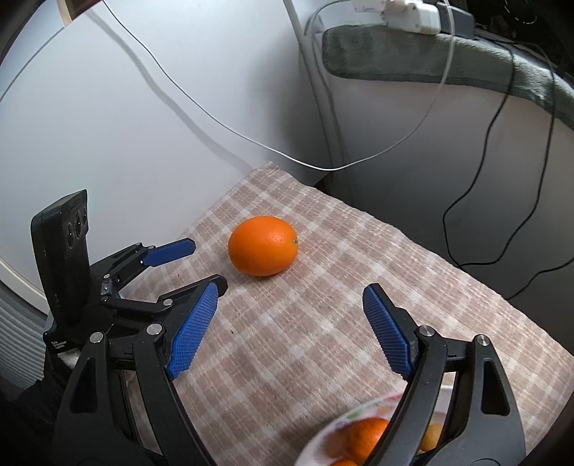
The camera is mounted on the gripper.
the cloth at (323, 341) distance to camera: 183 mm
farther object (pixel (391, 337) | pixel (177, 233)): pixel (177, 233)
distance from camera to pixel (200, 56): 213 mm
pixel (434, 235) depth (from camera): 349 mm
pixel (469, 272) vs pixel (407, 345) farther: pixel (469, 272)
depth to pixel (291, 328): 198 mm
